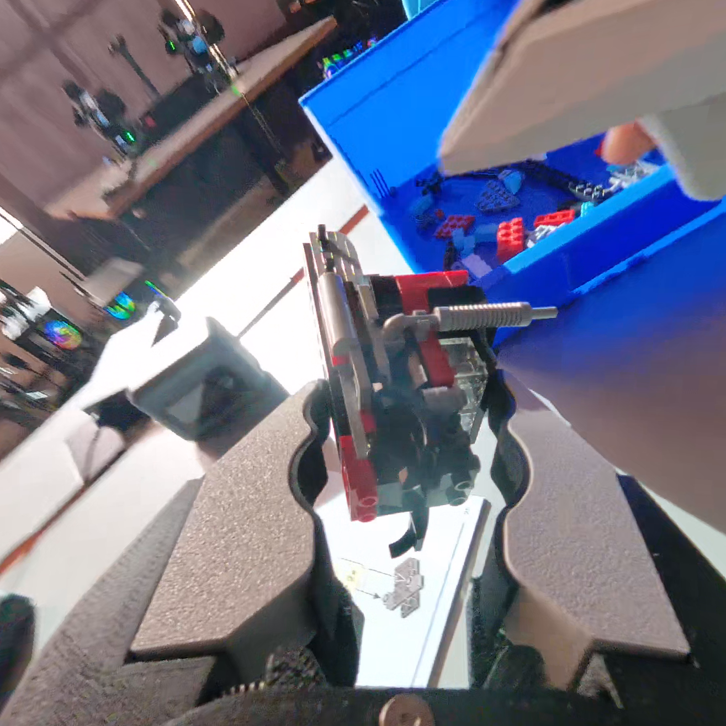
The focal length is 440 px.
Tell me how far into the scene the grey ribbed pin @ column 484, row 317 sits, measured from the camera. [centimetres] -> ~12.3 centimetres
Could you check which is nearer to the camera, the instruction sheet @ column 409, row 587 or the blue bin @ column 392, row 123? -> The instruction sheet
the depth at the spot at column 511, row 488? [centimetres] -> ~9.5 centimetres
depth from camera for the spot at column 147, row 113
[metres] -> ~2.187 metres
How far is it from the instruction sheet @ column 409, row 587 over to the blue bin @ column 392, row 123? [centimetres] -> ~39.7 centimetres
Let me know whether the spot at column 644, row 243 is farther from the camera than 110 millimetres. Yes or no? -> Yes
